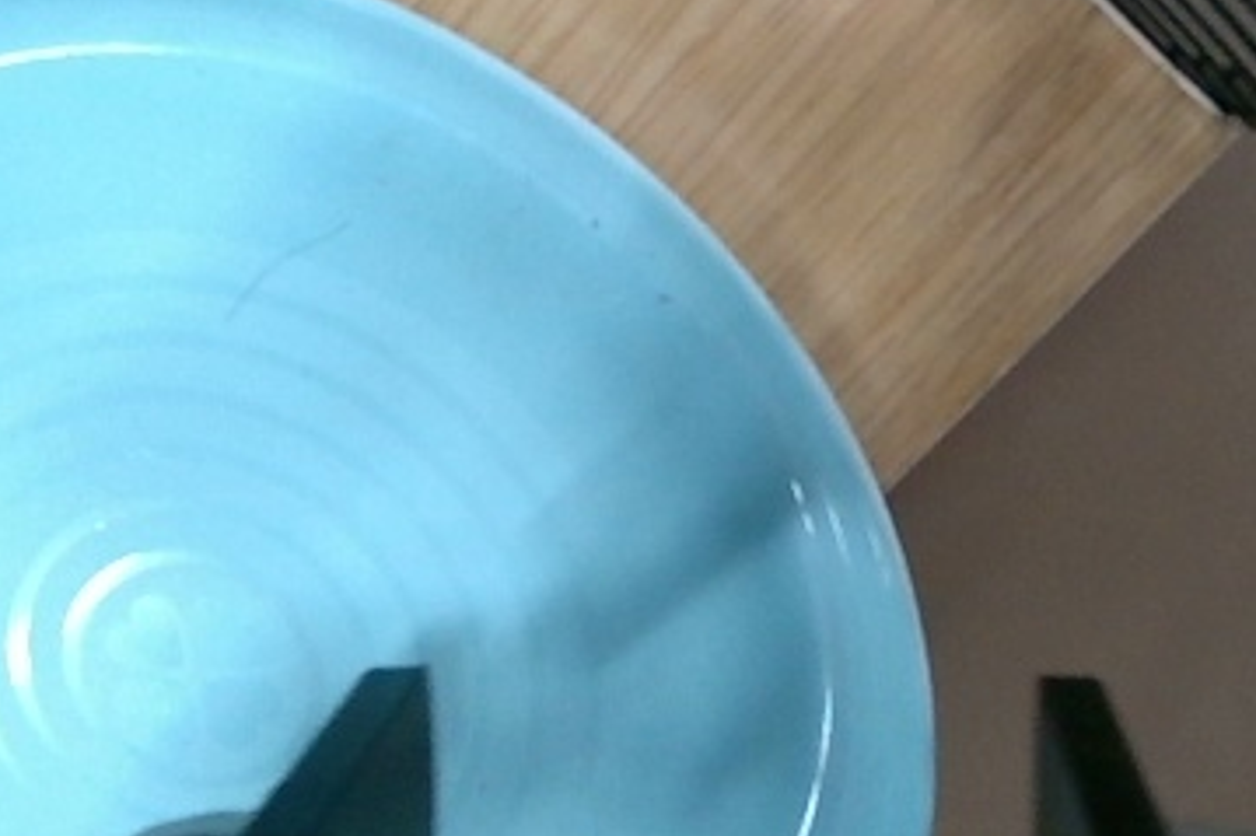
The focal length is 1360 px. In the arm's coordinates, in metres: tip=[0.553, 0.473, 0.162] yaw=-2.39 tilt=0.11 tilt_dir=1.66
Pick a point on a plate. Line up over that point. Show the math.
Plate: pixel (197, 344)
Spot straight below the gripper: (745, 719)
Error right in the picture ≈ -0.062 m
Error up in the picture ≈ 0.049 m
Picture right, in the arm's axes = (cos(yaw), sin(yaw)) = (cos(-2.39), sin(-2.39)) = (-0.731, -0.683)
Picture up, in the arm's axes = (-sin(yaw), cos(yaw)) = (0.683, -0.731)
Move = error right * picture right + error up * picture up = -0.062 * (-0.731, -0.683) + 0.049 * (0.683, -0.731) = (0.079, 0.007) m
Target = tip + move = (0.553, 0.473) + (0.079, 0.007) = (0.632, 0.480) m
Distance to move = sqrt(0.079^2 + 0.007^2) = 0.079 m
Lined up before the move (within 0.02 m)? 0.079 >= 0.02, so no
